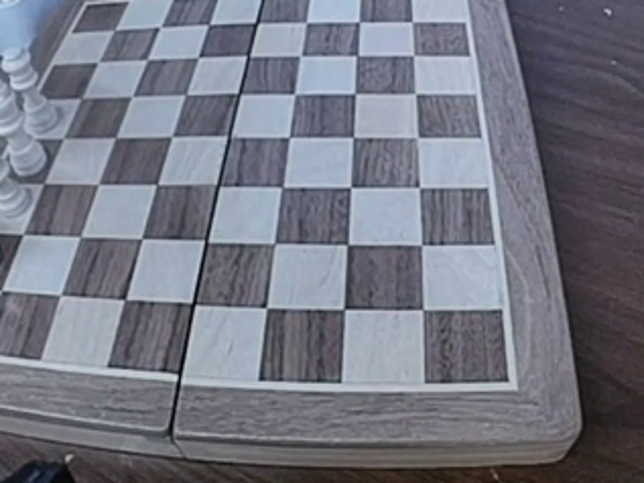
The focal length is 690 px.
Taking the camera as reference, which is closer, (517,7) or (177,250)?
(177,250)

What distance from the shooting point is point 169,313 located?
265 mm

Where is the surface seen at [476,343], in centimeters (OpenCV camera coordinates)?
(5.6, 3.8, 24.9)

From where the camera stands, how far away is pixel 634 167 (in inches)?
12.75

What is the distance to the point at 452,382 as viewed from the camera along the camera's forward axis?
9.48 inches

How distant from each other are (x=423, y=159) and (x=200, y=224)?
0.337 ft

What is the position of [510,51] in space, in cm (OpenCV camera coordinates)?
(10.1, -10.0, 34.8)

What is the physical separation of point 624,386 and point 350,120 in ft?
0.568

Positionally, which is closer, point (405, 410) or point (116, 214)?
point (405, 410)

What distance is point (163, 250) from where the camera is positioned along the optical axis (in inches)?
11.19

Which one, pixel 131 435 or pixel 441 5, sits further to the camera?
pixel 441 5

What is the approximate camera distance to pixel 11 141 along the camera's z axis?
0.302 meters

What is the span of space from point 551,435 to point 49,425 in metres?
0.183

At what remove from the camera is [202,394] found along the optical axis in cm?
24.4

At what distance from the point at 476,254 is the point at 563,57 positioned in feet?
0.572

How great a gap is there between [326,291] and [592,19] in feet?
0.884

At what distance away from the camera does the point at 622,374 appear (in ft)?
0.854

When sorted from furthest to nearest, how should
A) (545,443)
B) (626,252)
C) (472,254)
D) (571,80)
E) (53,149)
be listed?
1. (571,80)
2. (53,149)
3. (626,252)
4. (472,254)
5. (545,443)

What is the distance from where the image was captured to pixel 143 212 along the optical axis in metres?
0.298

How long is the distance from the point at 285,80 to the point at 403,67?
0.200ft

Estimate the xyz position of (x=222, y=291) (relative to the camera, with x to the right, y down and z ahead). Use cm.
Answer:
(-3.9, 2.0, 27.0)

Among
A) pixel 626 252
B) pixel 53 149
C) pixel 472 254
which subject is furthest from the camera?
pixel 53 149

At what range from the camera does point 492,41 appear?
0.353 metres
